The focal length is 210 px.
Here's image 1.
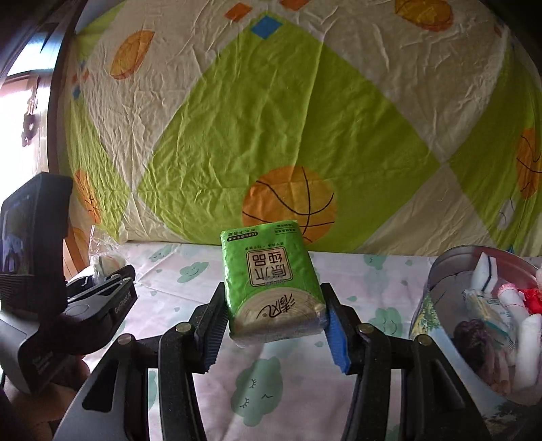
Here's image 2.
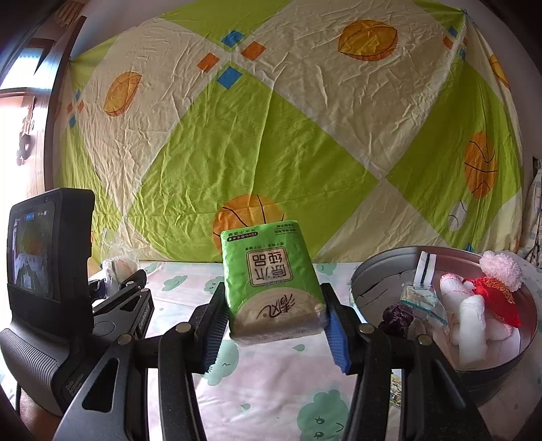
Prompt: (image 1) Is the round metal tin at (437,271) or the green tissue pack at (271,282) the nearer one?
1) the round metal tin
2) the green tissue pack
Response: 2) the green tissue pack

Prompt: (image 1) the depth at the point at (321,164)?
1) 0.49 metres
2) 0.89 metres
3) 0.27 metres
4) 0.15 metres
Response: 3) 0.27 metres

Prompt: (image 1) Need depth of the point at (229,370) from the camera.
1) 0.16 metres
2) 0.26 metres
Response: 1) 0.16 metres

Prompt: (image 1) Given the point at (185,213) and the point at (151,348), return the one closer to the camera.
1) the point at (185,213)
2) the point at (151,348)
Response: 2) the point at (151,348)

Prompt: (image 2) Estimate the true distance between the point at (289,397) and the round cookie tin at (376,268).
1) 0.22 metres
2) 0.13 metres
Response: 1) 0.22 metres

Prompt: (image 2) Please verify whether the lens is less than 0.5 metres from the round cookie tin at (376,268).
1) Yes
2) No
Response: 1) Yes

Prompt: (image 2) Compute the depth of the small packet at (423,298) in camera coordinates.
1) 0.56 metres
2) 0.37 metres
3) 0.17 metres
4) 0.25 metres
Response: 3) 0.17 metres

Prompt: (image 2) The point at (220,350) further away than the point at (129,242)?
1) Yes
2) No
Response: 2) No

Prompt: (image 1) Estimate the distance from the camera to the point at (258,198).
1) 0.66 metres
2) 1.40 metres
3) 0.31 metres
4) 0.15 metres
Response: 3) 0.31 metres

